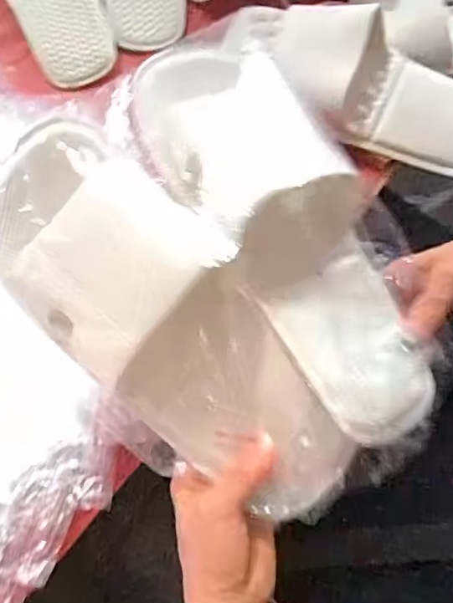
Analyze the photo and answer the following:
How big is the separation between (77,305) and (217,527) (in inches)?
5.90

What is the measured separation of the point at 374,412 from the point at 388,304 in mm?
77

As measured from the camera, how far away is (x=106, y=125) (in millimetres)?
335

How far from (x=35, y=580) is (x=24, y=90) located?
42.6cm

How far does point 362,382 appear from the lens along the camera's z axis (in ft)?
1.144

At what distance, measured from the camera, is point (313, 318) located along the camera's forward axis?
0.352 m

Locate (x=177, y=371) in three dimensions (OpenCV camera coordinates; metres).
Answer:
(-0.029, 0.041, 0.327)

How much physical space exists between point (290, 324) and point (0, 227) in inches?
7.05

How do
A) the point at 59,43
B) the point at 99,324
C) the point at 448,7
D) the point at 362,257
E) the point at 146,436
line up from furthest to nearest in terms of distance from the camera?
the point at 448,7
the point at 59,43
the point at 362,257
the point at 146,436
the point at 99,324

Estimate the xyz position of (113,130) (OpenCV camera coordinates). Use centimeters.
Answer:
(-6.9, -10.5, 33.5)

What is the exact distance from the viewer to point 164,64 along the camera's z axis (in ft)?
1.175

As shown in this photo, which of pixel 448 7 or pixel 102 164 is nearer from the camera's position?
pixel 102 164

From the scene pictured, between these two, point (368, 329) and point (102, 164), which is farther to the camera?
point (368, 329)

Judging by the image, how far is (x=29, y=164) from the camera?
311mm

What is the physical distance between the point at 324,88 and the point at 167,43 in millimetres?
164

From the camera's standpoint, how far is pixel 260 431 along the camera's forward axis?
1.160ft

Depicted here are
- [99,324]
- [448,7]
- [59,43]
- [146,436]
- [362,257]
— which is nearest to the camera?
[99,324]

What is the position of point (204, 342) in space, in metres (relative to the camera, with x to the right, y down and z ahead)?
(-0.013, 0.024, 0.325)

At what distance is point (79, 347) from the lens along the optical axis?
31.9 centimetres

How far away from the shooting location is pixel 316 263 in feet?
1.226

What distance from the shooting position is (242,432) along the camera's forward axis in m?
0.354

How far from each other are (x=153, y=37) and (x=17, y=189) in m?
0.316

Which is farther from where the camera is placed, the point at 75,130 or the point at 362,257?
the point at 362,257
